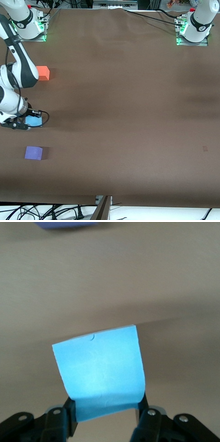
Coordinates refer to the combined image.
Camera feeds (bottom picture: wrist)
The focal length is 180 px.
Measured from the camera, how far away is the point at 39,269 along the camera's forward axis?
0.198 metres

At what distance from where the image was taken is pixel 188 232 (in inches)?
7.23

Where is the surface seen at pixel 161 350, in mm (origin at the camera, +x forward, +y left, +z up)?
(214, -63, -22)

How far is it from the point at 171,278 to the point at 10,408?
258 mm

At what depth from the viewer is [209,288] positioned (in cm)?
19.6

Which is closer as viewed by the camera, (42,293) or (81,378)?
(81,378)

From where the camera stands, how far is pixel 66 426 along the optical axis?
106 mm

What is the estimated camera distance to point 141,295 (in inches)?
7.87

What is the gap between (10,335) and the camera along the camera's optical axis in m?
0.215

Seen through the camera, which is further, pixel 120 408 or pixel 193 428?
pixel 120 408

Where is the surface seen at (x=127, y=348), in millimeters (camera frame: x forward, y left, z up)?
(126, -12, -12)

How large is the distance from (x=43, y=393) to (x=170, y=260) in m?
0.222

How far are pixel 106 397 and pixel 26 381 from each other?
0.464ft

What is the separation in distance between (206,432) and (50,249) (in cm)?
20.9

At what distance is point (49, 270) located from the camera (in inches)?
7.77

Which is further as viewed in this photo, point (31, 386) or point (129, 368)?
point (31, 386)

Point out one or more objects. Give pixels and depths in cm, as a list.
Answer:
- blue block [98,368]: 12.8 cm

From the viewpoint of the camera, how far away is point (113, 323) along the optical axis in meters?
0.208
